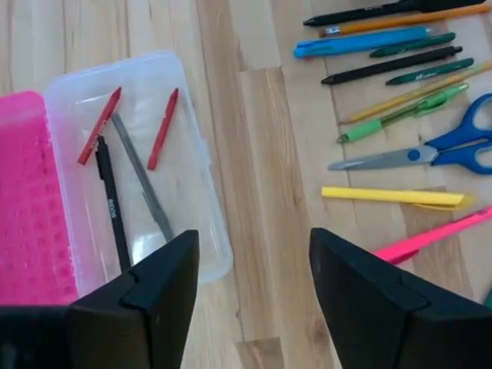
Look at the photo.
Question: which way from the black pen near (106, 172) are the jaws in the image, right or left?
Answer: right

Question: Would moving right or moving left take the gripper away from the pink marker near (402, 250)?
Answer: left

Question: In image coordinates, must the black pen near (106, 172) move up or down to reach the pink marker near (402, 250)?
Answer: down

